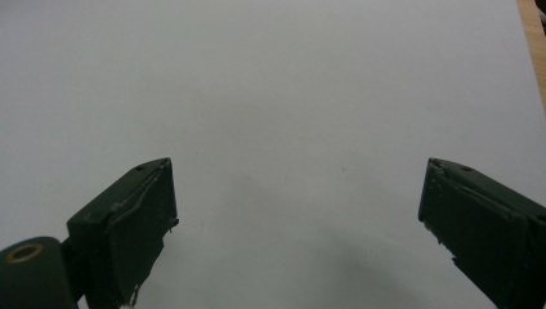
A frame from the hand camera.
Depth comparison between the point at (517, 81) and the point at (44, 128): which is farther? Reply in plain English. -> The point at (517, 81) is further away.
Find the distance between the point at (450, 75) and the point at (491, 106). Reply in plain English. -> 3.3 cm
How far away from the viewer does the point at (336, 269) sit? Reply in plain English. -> Somewhere near 12.5 cm.
